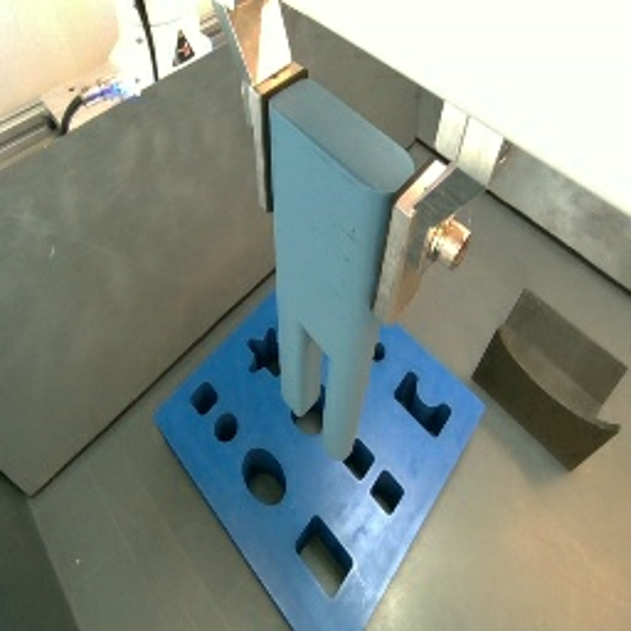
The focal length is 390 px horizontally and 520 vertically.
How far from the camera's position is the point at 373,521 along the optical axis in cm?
33.1

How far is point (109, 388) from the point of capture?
0.409 m

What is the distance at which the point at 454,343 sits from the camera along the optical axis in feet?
1.563

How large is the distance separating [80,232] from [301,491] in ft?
0.942

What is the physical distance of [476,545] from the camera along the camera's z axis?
36.8cm

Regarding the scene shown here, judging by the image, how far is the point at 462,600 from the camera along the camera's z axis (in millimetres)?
347

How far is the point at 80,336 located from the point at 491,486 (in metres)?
0.436

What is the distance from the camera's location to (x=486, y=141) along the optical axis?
0.087 meters

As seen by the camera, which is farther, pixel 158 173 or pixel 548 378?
pixel 548 378

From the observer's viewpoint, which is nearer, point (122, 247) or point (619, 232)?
point (122, 247)

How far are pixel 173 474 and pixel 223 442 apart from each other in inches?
3.06

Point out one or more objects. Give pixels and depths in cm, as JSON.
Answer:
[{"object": "board", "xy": [432, 469], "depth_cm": 35.1}]

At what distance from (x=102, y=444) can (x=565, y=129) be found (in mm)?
452

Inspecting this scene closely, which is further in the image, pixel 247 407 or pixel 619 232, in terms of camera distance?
pixel 619 232

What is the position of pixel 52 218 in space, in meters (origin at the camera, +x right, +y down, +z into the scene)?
(-0.245, -0.072, 0.367)

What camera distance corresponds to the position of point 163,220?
1.396 ft

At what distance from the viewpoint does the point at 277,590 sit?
30.5cm

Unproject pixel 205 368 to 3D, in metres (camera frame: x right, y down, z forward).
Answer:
(-0.105, 0.039, 0.396)
